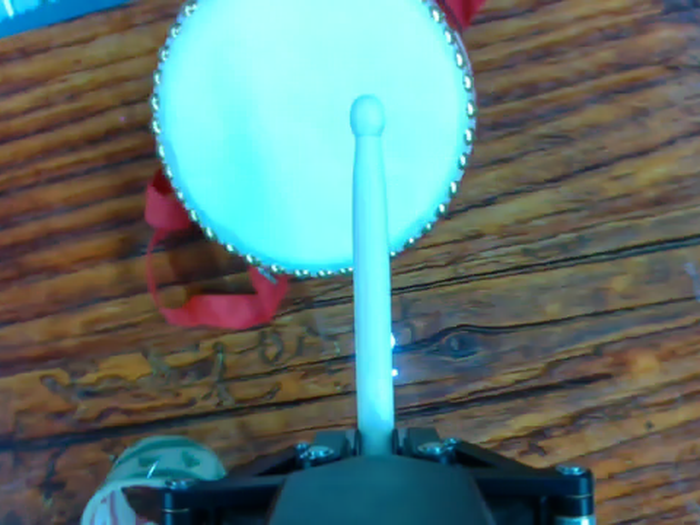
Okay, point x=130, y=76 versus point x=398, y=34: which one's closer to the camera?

Point x=398, y=34

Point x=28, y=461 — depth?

About 51.3 cm

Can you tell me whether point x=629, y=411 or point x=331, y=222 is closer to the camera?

Point x=331, y=222

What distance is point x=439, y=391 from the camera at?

About 49.5 cm

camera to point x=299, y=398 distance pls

About 50.0 cm

